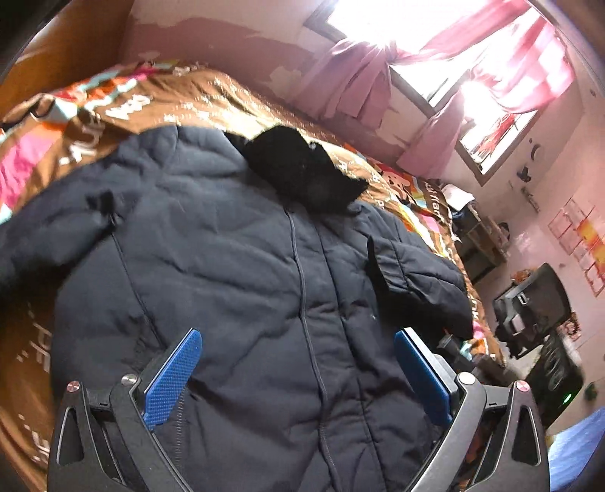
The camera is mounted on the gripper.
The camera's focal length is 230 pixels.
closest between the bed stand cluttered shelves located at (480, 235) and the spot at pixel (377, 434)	The spot at pixel (377, 434)
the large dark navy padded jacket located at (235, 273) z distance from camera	214 mm
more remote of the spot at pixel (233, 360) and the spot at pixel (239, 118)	The spot at pixel (239, 118)
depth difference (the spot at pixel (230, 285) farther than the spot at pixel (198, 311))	35 mm
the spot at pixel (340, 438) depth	170 mm
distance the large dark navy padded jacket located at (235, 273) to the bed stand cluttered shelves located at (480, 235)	1831 mm
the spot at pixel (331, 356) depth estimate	227 mm
